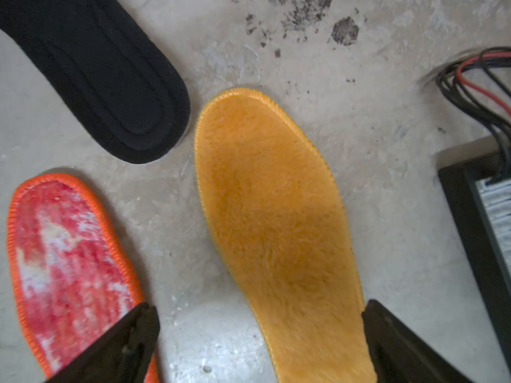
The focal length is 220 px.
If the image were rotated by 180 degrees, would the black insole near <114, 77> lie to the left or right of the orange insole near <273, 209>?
right
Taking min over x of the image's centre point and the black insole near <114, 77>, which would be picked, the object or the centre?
the object
